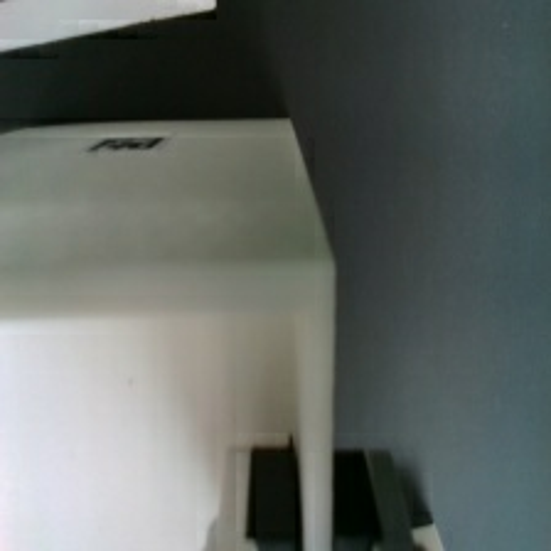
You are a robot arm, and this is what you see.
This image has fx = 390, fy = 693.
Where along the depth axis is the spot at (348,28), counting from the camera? 0.163 m
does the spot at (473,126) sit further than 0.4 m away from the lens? No
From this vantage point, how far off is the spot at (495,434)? 0.197 m
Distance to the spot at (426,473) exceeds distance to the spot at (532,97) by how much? 0.030 m
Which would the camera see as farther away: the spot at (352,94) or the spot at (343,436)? The spot at (343,436)
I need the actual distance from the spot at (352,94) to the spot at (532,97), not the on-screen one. 0.079 m
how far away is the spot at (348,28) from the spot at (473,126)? 0.061 m
